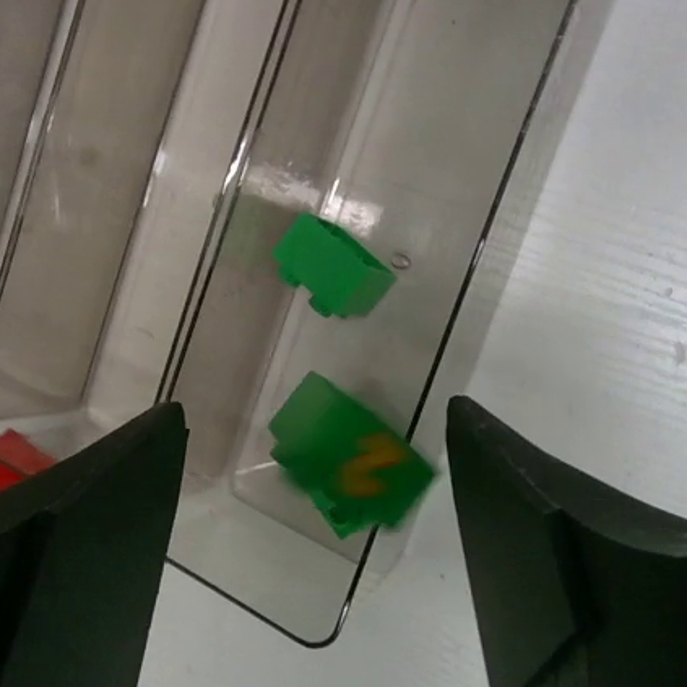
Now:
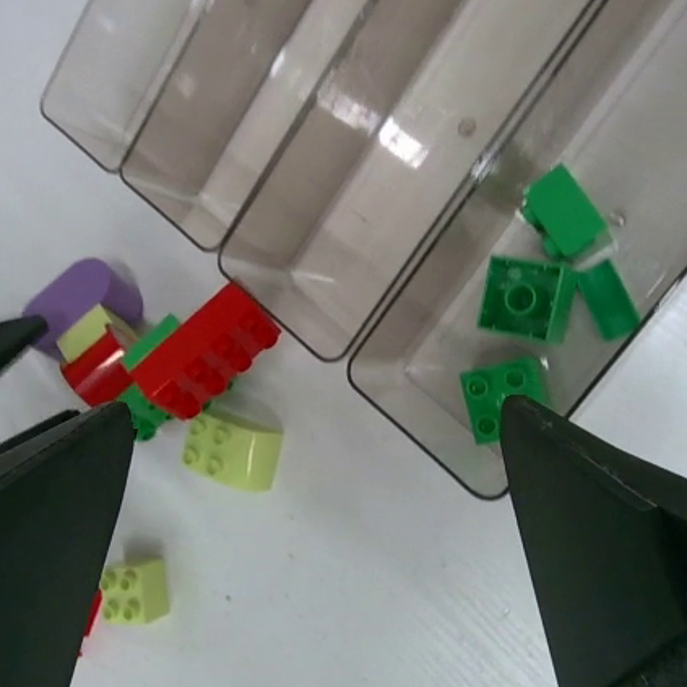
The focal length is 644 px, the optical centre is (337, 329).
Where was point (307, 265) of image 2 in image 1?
[100, 398]
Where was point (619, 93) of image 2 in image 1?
[365, 126]
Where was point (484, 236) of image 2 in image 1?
[275, 312]
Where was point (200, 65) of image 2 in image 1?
out of view
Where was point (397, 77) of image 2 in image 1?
[136, 168]
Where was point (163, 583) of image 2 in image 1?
out of view
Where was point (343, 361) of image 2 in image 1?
hidden
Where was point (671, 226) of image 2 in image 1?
[458, 254]
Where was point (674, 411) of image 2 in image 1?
hidden
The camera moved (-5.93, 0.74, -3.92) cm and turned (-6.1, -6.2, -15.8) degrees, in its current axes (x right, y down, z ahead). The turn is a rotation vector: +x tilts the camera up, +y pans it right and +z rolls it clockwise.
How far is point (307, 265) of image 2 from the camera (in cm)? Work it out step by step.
Match in image 1: (100, 398)
Lens distortion: small
Without the rotation = (100, 398) rotated by (6.1, 6.2, 15.8) degrees = (176, 273)
Parallax in x = 176 - 307 = -131 px
Pixels from centre = 176 - 337 = -161 px
Depth = (focal length · move right - pixels from centre · move ahead) / parallax = (644 · (-5.93) - (-161) · (-3.92)) / (-131) = (-3818.92 - 631.12) / (-131) = -4450.04 / (-131) = 34.0 cm
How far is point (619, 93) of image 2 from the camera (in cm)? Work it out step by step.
Match in image 1: (365, 126)
Lens distortion: small
Without the rotation = (365, 126) rotated by (6.1, 6.2, 15.8) degrees = (504, 71)
Parallax in x = 504 - 619 = -115 px
Pixels from centre = 504 - 337 = 167 px
Depth = (focal length · move right - pixels from centre · move ahead) / parallax = (644 · (-5.93) - 167 · (-3.92)) / (-115) = (-3818.92 - (-654.64)) / (-115) = -3164.28 / (-115) = 27.5 cm
